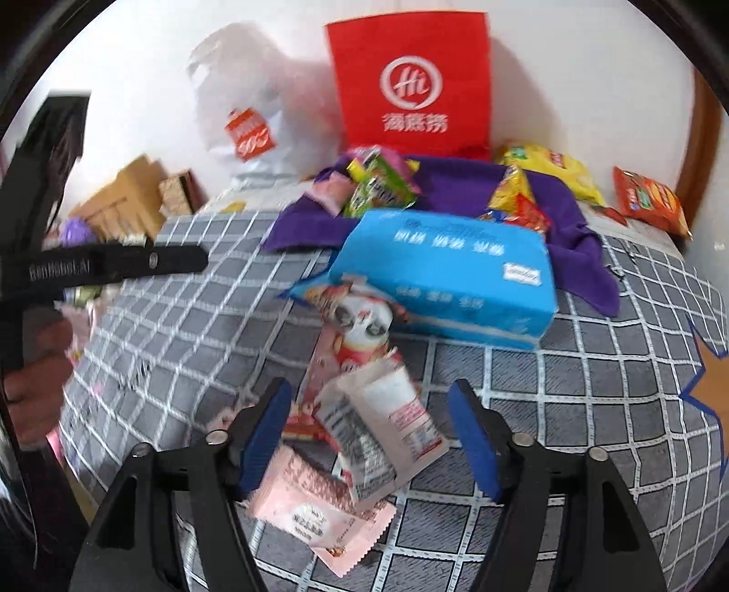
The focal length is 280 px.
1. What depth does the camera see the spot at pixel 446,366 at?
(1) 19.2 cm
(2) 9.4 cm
(1)
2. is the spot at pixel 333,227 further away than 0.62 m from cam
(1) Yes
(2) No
(2)
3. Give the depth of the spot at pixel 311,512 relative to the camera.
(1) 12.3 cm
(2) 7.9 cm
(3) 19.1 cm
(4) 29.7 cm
(1)
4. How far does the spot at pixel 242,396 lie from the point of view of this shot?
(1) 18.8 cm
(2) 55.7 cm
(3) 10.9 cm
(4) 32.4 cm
(1)
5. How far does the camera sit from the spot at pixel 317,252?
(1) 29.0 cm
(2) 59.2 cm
(1)
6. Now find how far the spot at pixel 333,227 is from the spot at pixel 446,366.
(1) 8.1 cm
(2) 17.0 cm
(2)
